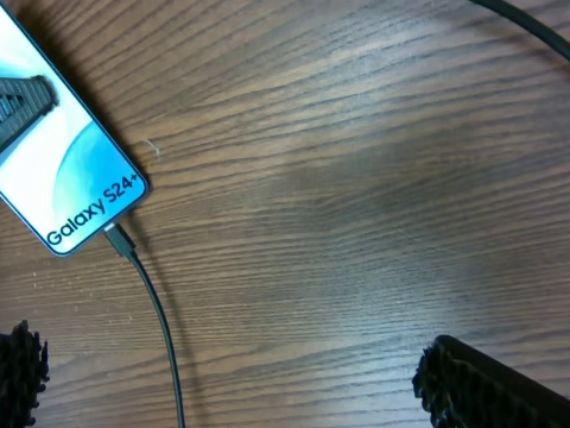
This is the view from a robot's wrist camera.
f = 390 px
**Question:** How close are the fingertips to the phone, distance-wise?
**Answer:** ~0.196 metres

